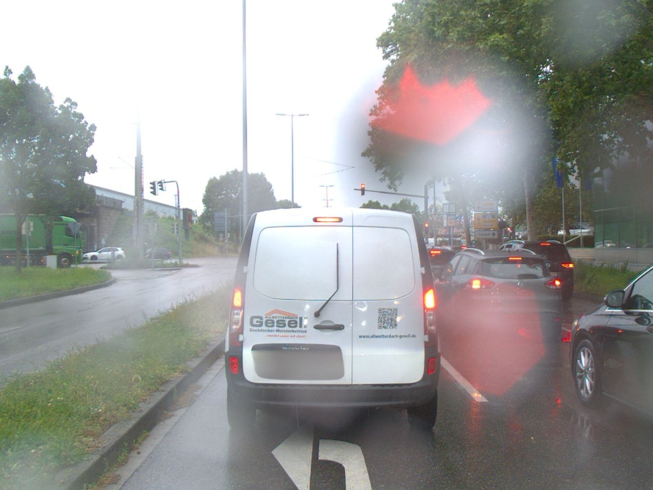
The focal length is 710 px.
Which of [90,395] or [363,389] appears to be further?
[90,395]

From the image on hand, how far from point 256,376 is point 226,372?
23 cm

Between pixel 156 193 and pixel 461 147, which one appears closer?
pixel 461 147

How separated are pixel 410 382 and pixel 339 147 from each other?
180cm

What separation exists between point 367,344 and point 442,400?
71cm

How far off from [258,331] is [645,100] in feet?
50.4

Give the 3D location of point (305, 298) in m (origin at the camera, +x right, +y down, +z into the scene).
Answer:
(-0.16, 0.39, 5.47)

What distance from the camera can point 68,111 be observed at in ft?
104

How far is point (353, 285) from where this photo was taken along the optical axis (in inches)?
215

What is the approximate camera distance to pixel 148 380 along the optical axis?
692cm

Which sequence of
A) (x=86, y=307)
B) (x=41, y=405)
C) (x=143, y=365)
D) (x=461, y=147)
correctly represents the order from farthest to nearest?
(x=461, y=147) → (x=86, y=307) → (x=143, y=365) → (x=41, y=405)

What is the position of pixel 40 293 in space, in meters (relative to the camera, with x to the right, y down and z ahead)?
(-9.63, 1.57, 24.34)

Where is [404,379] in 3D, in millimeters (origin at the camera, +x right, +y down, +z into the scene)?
(598, 982, 5479)

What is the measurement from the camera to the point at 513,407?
11.2 m

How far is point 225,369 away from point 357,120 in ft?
6.79

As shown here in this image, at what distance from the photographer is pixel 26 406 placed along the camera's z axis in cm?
554

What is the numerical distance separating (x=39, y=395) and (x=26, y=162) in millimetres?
30561

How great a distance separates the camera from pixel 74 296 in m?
25.3

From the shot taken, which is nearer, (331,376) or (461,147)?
(331,376)

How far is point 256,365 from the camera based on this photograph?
5.50 meters

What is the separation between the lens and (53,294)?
24979 mm

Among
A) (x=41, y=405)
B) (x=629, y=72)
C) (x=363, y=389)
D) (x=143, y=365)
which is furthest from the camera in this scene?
(x=629, y=72)

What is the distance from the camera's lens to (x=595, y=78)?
22538 millimetres
